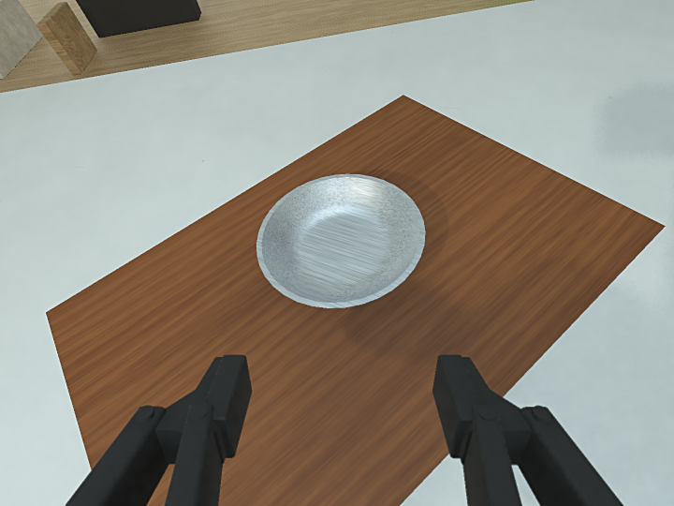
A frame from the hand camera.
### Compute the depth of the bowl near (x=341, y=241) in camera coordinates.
8.5 inches.

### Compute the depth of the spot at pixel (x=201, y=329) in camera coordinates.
7.8 inches.

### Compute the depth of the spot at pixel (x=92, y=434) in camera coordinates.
6.8 inches.

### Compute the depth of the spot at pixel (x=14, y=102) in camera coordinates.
15.4 inches.

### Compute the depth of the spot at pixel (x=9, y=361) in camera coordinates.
8.0 inches.

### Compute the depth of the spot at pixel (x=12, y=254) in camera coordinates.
10.0 inches.

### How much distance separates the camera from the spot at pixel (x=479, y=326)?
7.1 inches.

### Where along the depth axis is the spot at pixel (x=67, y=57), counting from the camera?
69.7 inches.

